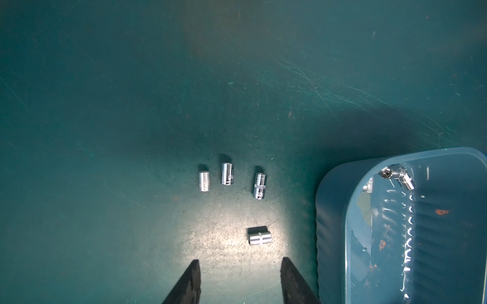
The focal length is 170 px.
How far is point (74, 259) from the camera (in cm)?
16.8
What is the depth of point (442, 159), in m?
0.18
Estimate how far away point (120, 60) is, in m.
0.16
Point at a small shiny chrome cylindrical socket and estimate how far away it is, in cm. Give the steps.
Position in the image: (261, 177)
Edges: (258, 199), (261, 173)
Size in the image = sqrt((261 - 258)**2 + (199 - 173)**2) = 26 px
Actual size ~ 2.7 cm
Depth = focal length * actual size / size in the image = 170 * 2.7 / 26 = 17.7 cm
